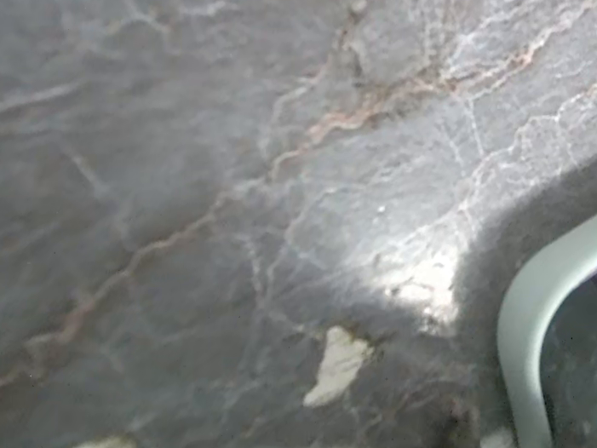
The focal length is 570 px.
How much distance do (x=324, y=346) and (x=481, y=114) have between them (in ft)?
0.131

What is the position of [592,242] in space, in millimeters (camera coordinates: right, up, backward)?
(48, -4, -90)

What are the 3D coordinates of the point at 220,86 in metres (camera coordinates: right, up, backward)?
(-0.009, 0.016, -0.077)

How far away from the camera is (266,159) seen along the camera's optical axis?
0.081 metres

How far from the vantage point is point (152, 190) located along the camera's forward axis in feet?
0.259

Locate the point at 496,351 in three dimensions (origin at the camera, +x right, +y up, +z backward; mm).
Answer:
(34, -22, -101)

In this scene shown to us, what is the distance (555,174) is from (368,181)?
0.036 meters

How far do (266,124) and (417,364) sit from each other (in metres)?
0.044

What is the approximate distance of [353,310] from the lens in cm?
9.1

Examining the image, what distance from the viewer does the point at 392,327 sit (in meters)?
0.093

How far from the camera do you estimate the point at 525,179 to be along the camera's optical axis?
93 millimetres

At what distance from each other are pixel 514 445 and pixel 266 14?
0.083 m

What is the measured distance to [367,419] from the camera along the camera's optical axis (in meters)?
0.096

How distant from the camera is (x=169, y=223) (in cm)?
8.1

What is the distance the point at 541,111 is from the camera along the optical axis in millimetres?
91

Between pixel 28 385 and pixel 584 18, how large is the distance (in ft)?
0.295

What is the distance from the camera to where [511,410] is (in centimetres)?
10.0
